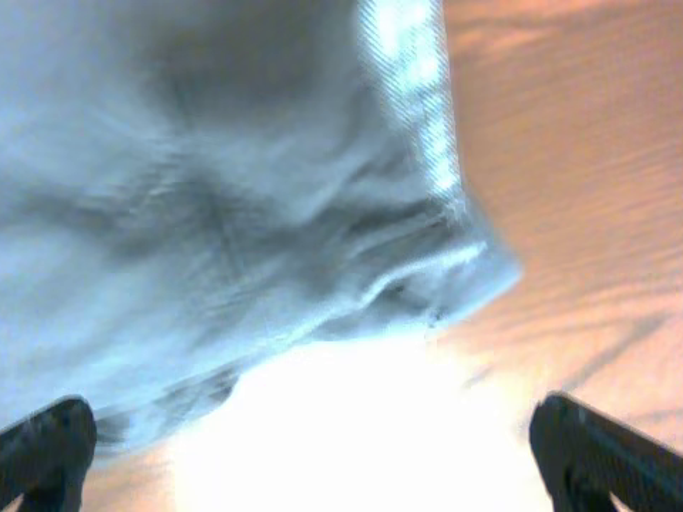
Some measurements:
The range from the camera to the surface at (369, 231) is 263mm.
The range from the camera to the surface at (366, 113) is 256mm.
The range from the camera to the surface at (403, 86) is 257mm.
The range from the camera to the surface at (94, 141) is 241mm.
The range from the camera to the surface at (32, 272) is 244mm.
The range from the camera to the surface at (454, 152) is 264mm.
